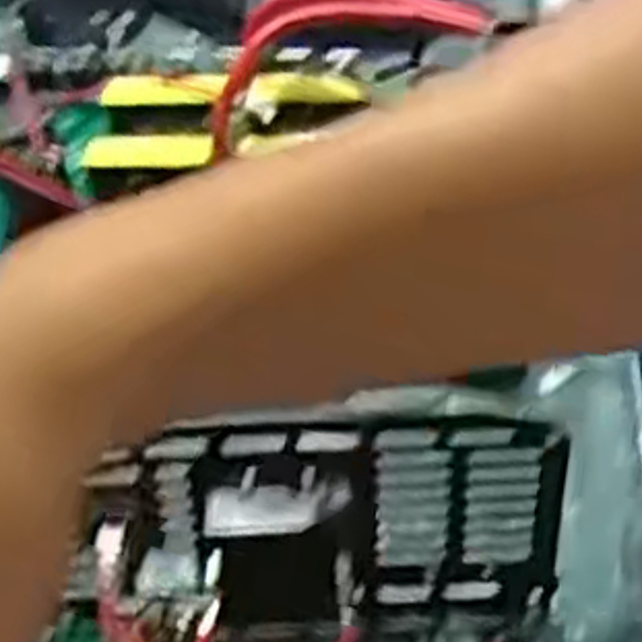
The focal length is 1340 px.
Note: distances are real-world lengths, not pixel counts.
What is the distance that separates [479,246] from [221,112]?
185mm

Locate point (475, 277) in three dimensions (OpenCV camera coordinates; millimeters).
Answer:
(31, -9, 265)

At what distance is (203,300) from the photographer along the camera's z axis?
23.1cm

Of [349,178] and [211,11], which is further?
[211,11]

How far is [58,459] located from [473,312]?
92 millimetres

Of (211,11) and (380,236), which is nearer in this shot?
(380,236)

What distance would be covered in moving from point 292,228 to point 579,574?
0.171 metres

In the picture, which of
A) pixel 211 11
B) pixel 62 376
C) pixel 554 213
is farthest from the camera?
pixel 211 11

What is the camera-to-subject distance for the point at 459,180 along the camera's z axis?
24.9 cm

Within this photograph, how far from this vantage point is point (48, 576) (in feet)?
0.742

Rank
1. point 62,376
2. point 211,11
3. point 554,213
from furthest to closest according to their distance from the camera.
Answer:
point 211,11
point 554,213
point 62,376

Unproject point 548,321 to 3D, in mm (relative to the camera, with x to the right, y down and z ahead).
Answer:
(48, 0, 283)

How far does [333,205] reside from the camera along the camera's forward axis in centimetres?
23.9

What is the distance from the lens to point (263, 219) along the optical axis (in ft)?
0.773

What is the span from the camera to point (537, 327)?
0.283 meters

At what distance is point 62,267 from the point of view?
9.04 inches

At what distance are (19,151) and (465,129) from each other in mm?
210

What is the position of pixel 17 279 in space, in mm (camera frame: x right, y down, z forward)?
(-51, -7, 229)

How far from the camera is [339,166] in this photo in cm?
24.4

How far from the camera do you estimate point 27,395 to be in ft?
0.727

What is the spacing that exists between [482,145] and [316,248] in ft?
0.136
